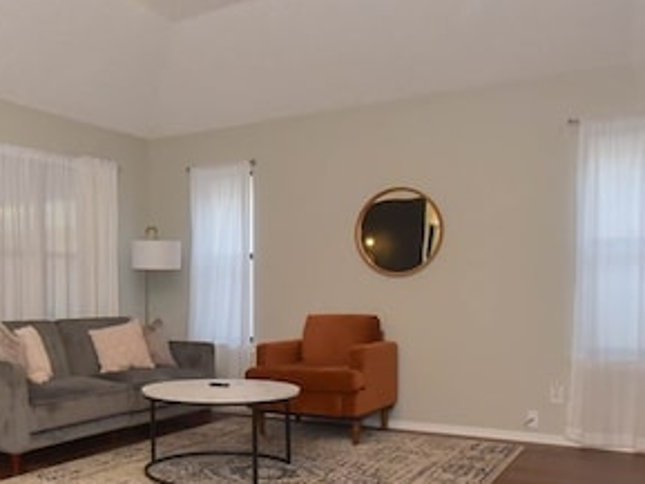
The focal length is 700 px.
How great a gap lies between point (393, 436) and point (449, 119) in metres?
2.33

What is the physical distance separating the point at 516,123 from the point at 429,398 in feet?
6.68

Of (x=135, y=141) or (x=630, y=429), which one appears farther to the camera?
(x=135, y=141)

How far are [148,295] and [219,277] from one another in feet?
2.72

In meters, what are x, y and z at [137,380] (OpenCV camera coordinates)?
(-1.31, 0.98, 4.77)

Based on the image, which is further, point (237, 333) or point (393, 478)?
point (237, 333)

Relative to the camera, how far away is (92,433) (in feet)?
14.1

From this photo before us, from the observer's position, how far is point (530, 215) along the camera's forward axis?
528 cm

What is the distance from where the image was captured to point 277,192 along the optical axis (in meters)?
6.03

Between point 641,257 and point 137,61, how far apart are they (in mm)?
3835

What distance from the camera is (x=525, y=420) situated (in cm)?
515

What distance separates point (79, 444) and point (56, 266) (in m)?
1.58

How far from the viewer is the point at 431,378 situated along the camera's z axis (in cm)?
541

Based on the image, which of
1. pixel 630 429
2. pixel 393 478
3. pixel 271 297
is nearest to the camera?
pixel 393 478

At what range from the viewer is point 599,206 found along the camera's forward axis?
5.07m

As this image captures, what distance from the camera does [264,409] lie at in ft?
14.6

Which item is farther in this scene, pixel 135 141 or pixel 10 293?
pixel 135 141

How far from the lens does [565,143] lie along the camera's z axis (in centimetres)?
523

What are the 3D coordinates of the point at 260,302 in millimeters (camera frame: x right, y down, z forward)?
(-551, 521, 6031)

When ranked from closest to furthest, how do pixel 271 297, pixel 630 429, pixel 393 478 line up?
pixel 393 478
pixel 630 429
pixel 271 297

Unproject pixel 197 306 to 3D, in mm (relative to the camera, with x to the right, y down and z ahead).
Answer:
(-1138, 586, 6259)

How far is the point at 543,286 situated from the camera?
17.1ft

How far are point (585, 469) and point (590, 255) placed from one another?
4.66 ft
